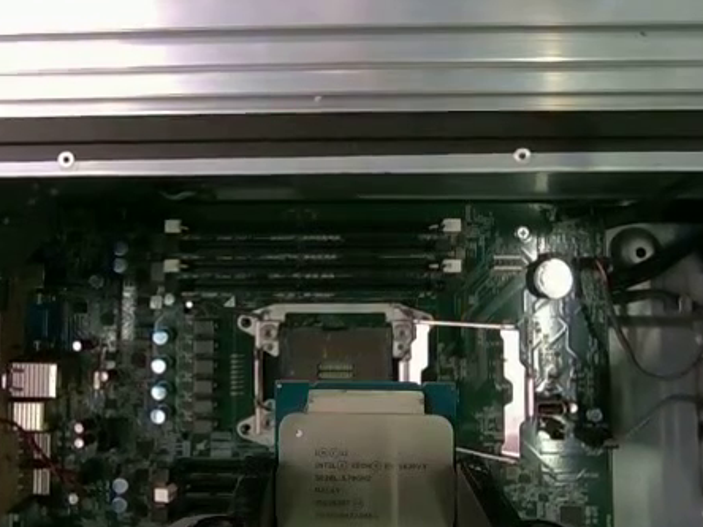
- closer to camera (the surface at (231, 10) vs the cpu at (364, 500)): the cpu at (364, 500)
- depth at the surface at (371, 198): 334mm
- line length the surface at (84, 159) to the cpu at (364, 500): 126mm
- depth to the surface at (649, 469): 347mm
